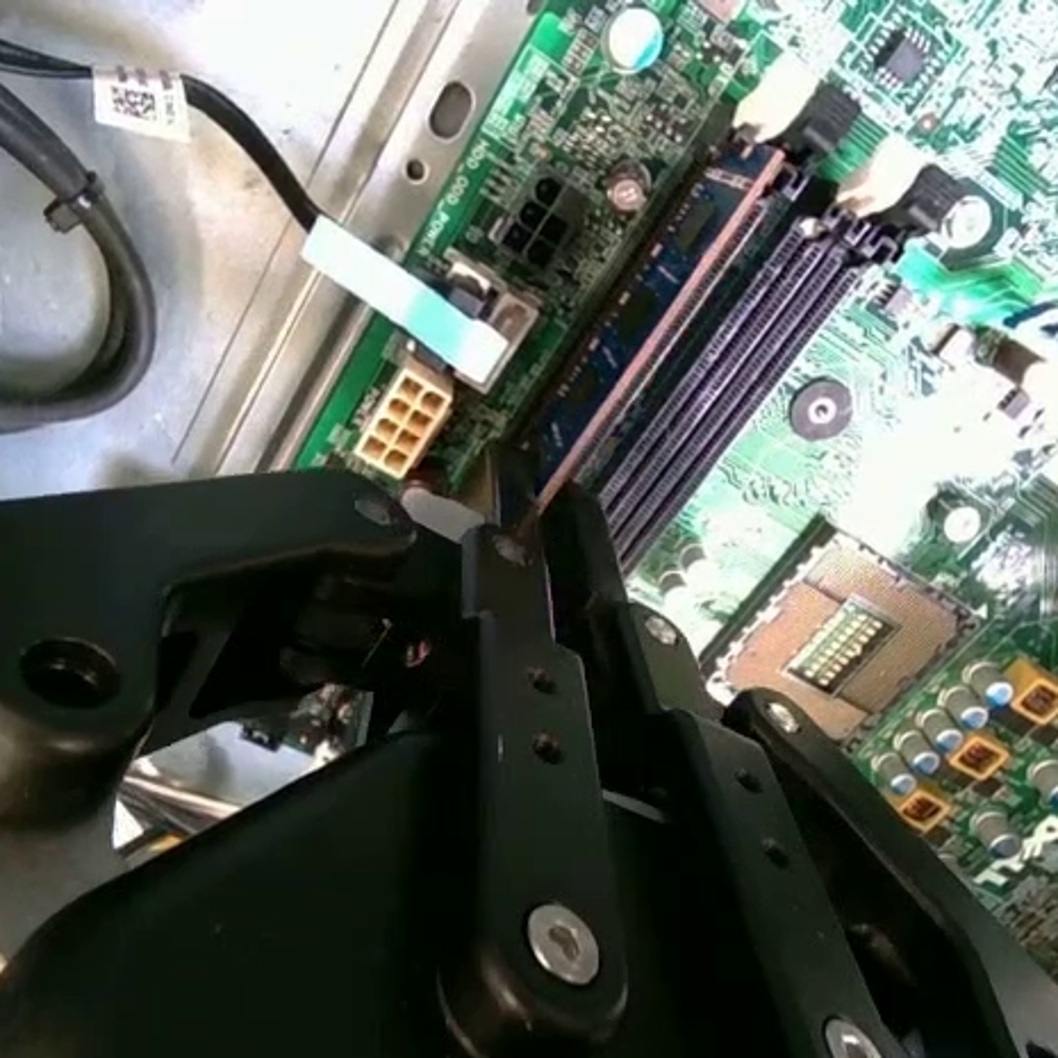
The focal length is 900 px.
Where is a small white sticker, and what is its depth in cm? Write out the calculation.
Position in the image: (137, 101)
Edge pixels: (93, 97), (188, 109)
Size in pixels = √((188 - 93)² + (109 - 97)²) = 96 px
Actual size ≈ 1.4 cm
Distance from the camera = focal length · actual size / size in pixels = 900 · 1.4 / 96 = 13.1 cm
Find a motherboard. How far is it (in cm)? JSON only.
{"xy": [849, 283], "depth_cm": 15.3}
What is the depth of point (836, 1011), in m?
0.068
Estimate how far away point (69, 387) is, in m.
0.174
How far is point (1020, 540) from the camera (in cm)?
18.4
